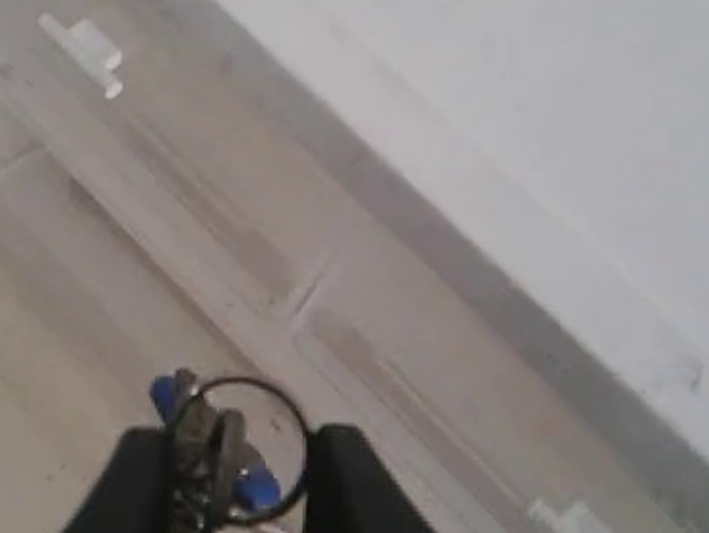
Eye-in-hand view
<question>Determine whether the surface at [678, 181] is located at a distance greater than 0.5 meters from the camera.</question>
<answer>No.</answer>
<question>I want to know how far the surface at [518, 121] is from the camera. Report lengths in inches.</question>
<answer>I'd estimate 8.5 inches.</answer>
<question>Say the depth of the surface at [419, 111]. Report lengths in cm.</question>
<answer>Roughly 20.8 centimeters.</answer>
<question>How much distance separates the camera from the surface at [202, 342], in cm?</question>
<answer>42.1 centimeters.</answer>
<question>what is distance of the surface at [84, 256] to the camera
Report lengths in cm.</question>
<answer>It's 42.3 centimeters away.</answer>
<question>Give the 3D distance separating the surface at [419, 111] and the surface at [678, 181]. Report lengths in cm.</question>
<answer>The distance is about 6.2 centimeters.</answer>
